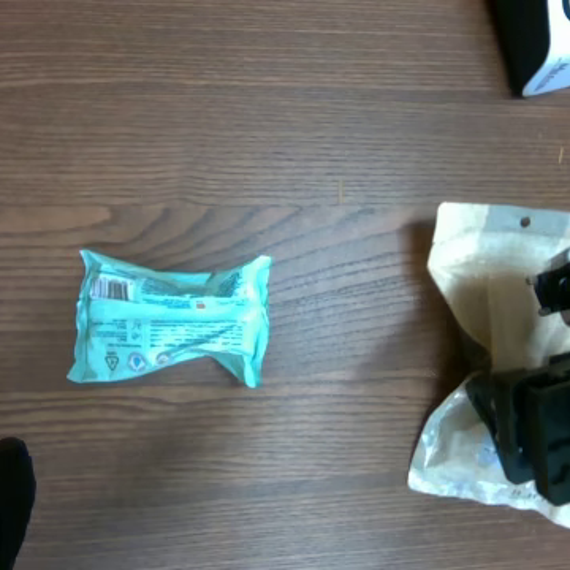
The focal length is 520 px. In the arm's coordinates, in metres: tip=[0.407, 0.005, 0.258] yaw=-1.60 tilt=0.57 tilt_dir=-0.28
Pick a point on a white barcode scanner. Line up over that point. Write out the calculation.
White barcode scanner: at (567, 38)
Going straight down, the gripper lands at: (235, 374)
Error right in the image ≈ 0.216 m
Error up in the image ≈ 0.228 m
Image right, in the arm's axes = (cos(yaw), sin(yaw)) = (cos(-1.60), sin(-1.60)) = (-0.029, -1.000)
Image up, in the arm's axes = (-sin(yaw), cos(yaw)) = (1.000, -0.029)
Move = error right × image right + error up × image up = 0.216 × (-0.029, -1.000) + 0.228 × (1.000, -0.029) = (0.222, -0.223) m
Target = tip + move = (0.407, 0.005) + (0.222, -0.223) = (0.629, -0.218) m
Length of the move = √(0.222² + (-0.223)²) = 0.315 m
Already lined up (within 0.02 m)? 0.315 ≥ 0.02, so no
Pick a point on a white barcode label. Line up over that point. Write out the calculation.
White barcode label: at (110, 287)
Going straight down, the gripper lands at: (235, 374)
Error right in the image ≈ -0.080 m
Error up in the image ≈ 0.054 m
Image right, in the arm's axes = (cos(yaw), sin(yaw)) = (cos(-1.60), sin(-1.60)) = (-0.029, -1.000)
Image up, in the arm's axes = (-sin(yaw), cos(yaw)) = (1.000, -0.029)
Move = error right × image right + error up × image up = -0.080 × (-0.029, -1.000) + 0.054 × (1.000, -0.029) = (0.056, 0.078) m
Target = tip + move = (0.407, 0.005) + (0.056, 0.078) = (0.463, 0.083) m
Length of the move = √(0.056² + 0.078²) = 0.096 m
Already lined up (within 0.02 m)? 0.096 ≥ 0.02, so no
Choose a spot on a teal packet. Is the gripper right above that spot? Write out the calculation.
Teal packet: at (159, 319)
Going straight down, the gripper lands at: (235, 374)
Error right in the image ≈ -0.048 m
Error up in the image ≈ 0.034 m
Image right, in the arm's axes = (cos(yaw), sin(yaw)) = (cos(-1.60), sin(-1.60)) = (-0.029, -1.000)
Image up, in the arm's axes = (-sin(yaw), cos(yaw)) = (1.000, -0.029)
Move = error right × image right + error up × image up = -0.048 × (-0.029, -1.000) + 0.034 × (1.000, -0.029) = (0.035, 0.047) m
Target = tip + move = (0.407, 0.005) + (0.035, 0.047) = (0.442, 0.052) m
Length of the move = √(0.035² + 0.047²) = 0.059 m
Lined up (within 0.02 m)? 0.059 ≥ 0.02, so no
